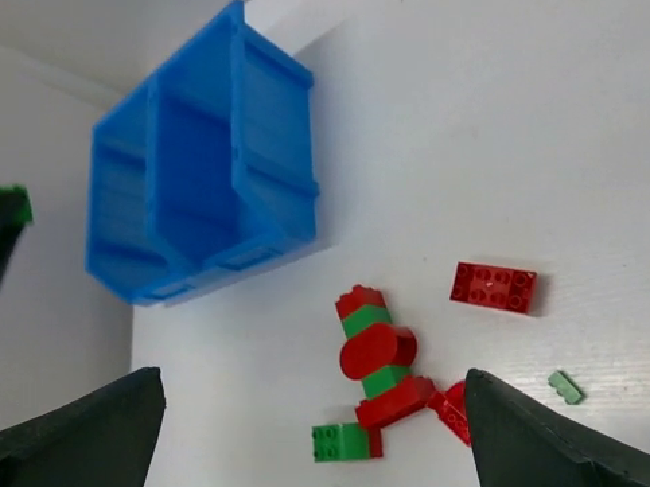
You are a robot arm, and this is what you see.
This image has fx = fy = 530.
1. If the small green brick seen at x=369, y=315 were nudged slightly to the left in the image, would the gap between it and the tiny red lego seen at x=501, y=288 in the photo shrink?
no
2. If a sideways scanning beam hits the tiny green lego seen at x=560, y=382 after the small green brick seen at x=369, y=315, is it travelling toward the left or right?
right
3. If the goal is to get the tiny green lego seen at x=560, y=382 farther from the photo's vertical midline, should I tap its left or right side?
left
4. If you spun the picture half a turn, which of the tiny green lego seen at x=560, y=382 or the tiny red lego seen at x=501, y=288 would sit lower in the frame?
the tiny red lego
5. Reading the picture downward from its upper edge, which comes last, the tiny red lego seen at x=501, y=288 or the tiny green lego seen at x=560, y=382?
the tiny green lego
